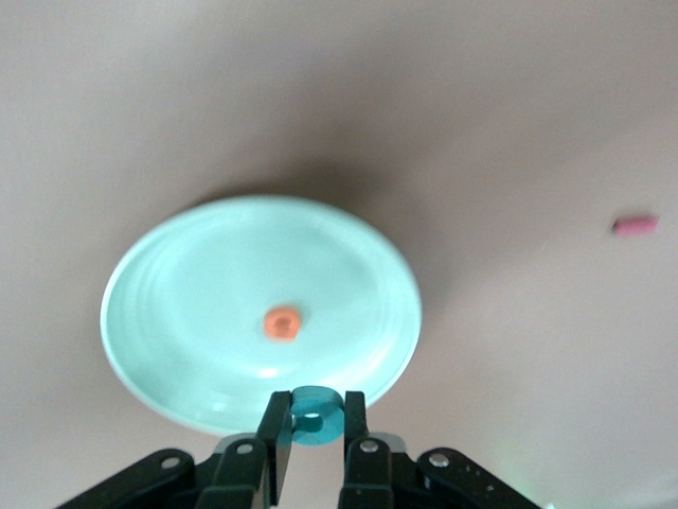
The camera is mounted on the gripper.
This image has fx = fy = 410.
The z-distance from the camera to the point at <114, 29> is 0.185 meters.
The green plate at <190, 276> sits 0.253 meters from the camera.
Between the point at <620, 257> and the point at <228, 139>, the one more in the foreground is the point at <228, 139>.
From the point at <3, 198> to the green plate at <190, 276> it is 0.104 meters.
From where the picture was taken, the point at <41, 393> is about 0.296 meters away.
Going straight from the point at <228, 139> to the point at <41, 393> covers 0.240 meters.
